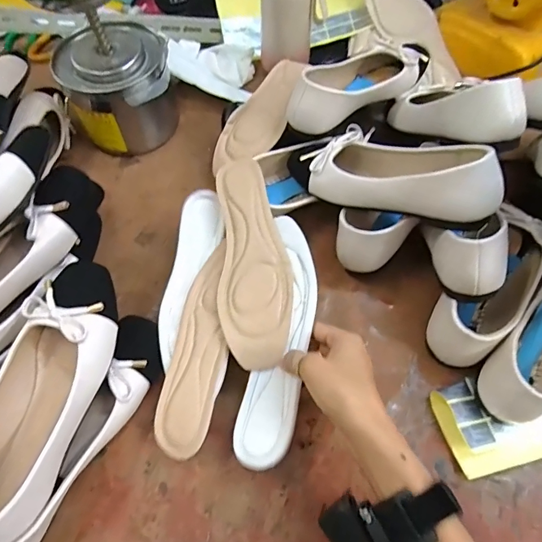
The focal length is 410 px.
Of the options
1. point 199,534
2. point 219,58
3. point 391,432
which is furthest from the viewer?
point 219,58

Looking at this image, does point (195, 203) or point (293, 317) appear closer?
point (293, 317)

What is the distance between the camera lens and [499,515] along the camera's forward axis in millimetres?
365

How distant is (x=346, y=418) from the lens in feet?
0.99

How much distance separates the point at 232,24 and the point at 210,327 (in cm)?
52.9

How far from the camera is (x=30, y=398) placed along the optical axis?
14.78 inches

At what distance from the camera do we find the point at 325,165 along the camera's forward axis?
0.46 m

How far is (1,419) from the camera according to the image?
0.36m

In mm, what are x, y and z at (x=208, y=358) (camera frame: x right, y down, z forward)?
(-61, 84, 400)

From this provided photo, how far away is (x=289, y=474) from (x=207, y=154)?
0.41 meters

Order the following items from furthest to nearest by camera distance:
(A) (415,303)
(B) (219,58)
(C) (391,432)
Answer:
(B) (219,58) → (A) (415,303) → (C) (391,432)

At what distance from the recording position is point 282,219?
430 millimetres

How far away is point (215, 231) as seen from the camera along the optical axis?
468 mm

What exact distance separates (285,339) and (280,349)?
1.1cm

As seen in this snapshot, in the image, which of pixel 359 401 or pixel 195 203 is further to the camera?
pixel 195 203

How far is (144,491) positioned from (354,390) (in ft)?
0.73

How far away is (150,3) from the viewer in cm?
74.4

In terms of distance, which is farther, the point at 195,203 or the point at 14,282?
the point at 195,203

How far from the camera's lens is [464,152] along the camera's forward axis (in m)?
0.41

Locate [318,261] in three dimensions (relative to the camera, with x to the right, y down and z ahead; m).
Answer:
(0.055, -0.012, 0.487)

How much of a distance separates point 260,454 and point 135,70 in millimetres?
460

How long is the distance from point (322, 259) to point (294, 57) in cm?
33.5

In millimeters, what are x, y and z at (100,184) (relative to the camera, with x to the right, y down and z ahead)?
(-226, -115, 549)
